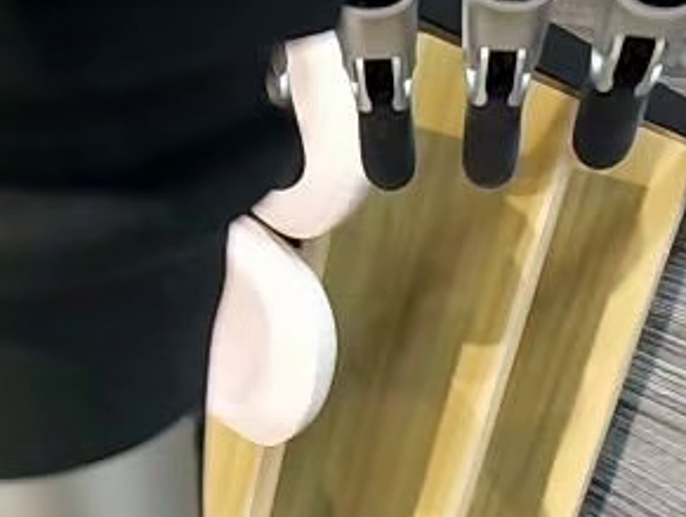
Query: Depth reading at the spot at pixel column 100, row 275?
Result: Depth: 2.0 inches.
Query: Estimate depth: the spot at pixel column 309, row 29.
Result: Looks like 2.5 inches.
Query: Tell which is farther away: the spot at pixel column 392, row 407 or the spot at pixel column 309, row 376.
Result: The spot at pixel column 392, row 407 is further.
Query: What's the range from the camera to the spot at pixel column 137, row 501?
Result: The spot at pixel column 137, row 501 sits about 2.3 inches away.
Query: So how far away from us is the spot at pixel column 609, row 20 in this picture?
Result: The spot at pixel column 609, row 20 sits about 5.4 inches away.
Query: Estimate the distance from the camera to the spot at pixel column 368, row 246.
Result: Around 20.5 inches.
Query: How far apart are the spot at pixel column 609, row 20 and the spot at pixel column 309, row 29 in real space, point to point?
Result: About 3.7 inches.
